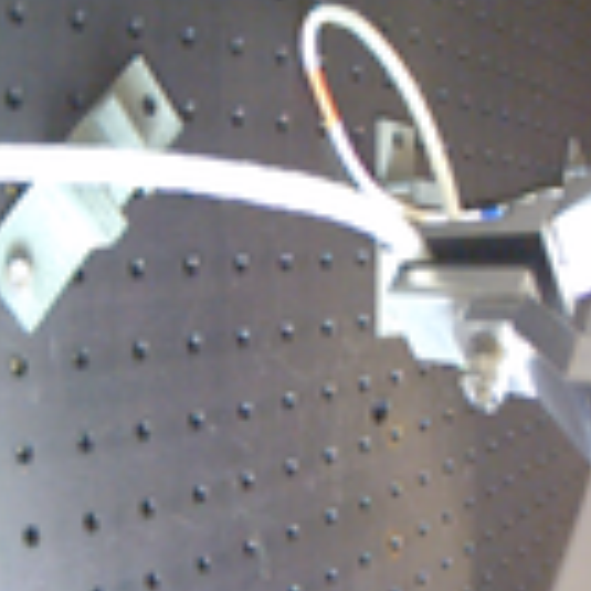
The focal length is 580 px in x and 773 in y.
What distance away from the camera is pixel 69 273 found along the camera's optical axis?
0.206 m

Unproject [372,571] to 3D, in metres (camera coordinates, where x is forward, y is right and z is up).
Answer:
(0.313, 0.044, -0.117)

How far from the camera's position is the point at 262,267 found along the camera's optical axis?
26.3cm

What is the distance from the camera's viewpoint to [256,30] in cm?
25.9

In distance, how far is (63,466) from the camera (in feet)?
0.683

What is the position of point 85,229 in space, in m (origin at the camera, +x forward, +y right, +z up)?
(0.202, -0.077, 0.018)

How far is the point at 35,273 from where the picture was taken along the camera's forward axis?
0.198 metres

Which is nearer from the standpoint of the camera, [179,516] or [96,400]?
[96,400]

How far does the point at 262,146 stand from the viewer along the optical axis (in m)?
0.262

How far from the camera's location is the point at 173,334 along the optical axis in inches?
9.34

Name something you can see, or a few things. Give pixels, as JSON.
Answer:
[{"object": "fixture", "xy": [69, 185]}, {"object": "cable", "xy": [223, 185]}]

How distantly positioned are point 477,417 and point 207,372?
0.206 meters

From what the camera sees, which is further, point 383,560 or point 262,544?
point 383,560

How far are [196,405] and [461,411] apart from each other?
0.621 feet

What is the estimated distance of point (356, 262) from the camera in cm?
30.2

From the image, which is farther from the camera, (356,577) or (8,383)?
(356,577)

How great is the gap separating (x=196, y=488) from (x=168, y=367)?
4.3 cm

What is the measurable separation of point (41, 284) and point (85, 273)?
0.019 metres
